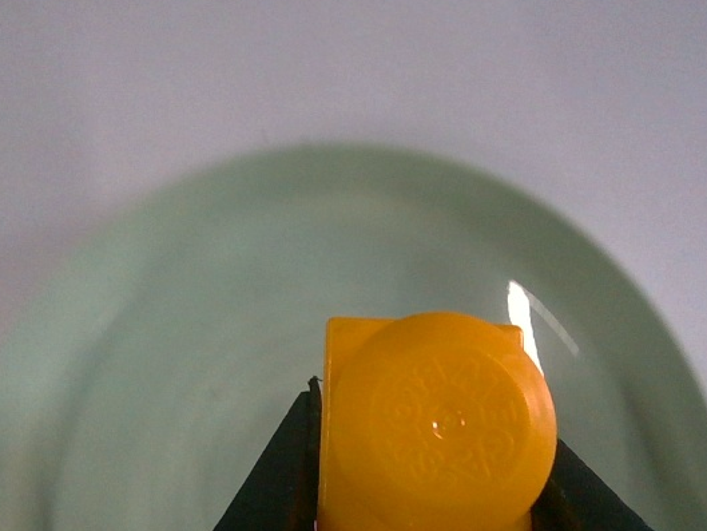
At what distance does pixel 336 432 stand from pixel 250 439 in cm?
7.8

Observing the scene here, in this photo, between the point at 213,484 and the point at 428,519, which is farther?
the point at 213,484

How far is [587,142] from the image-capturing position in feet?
0.586

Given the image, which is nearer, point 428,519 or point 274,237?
point 428,519

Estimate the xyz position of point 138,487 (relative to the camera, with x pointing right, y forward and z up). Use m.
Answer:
(-0.054, 0.133, -0.056)

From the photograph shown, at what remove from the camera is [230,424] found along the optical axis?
0.139 meters

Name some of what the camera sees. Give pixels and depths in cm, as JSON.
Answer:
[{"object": "yellow block", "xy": [440, 440], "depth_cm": 6.5}, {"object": "green plate", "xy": [142, 400], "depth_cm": 13.9}]

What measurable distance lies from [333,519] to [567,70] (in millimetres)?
172

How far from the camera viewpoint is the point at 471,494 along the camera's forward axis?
0.065 meters

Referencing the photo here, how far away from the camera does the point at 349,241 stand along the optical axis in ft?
0.507

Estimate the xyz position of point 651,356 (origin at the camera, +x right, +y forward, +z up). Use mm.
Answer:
(78, 140, -24)

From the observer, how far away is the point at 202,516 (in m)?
0.132

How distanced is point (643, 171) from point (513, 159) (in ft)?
0.143

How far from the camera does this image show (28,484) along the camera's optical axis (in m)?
0.128

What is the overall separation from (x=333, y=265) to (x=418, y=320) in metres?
0.081

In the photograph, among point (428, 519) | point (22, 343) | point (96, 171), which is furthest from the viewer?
point (96, 171)

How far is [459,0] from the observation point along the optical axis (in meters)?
0.192

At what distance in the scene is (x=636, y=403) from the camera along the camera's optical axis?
14.1cm
